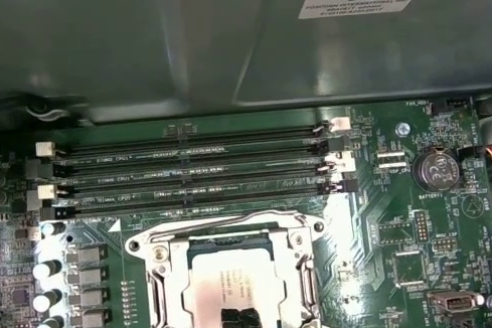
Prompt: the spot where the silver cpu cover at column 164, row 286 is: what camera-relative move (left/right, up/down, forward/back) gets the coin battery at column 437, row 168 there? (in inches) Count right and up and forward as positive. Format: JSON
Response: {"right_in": -5, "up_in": -2, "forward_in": 0}

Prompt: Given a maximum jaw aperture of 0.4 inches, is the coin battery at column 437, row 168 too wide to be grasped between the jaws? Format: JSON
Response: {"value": true}

